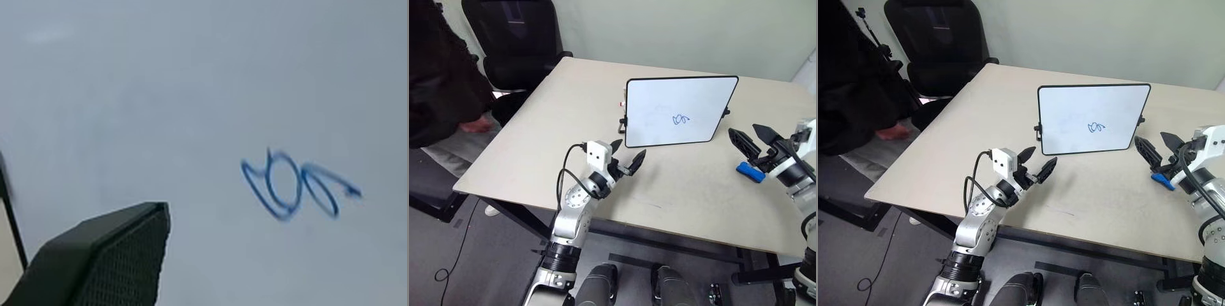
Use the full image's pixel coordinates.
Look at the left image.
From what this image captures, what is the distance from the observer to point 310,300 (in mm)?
286

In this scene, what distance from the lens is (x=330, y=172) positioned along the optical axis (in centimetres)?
25.8

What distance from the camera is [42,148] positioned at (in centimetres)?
30.9

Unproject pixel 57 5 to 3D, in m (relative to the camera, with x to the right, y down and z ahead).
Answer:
(-0.060, -0.062, 0.277)

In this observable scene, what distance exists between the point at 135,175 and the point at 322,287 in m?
0.100

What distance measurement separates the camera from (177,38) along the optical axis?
261 millimetres

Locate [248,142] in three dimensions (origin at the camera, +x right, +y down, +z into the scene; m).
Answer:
(0.020, -0.004, 0.267)

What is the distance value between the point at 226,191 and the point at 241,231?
2.0 cm

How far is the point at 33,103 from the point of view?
30.0cm

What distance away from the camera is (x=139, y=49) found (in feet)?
0.885

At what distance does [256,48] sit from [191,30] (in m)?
0.028

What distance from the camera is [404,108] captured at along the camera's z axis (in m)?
0.235

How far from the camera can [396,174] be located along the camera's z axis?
24.7cm

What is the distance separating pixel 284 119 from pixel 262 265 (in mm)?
74
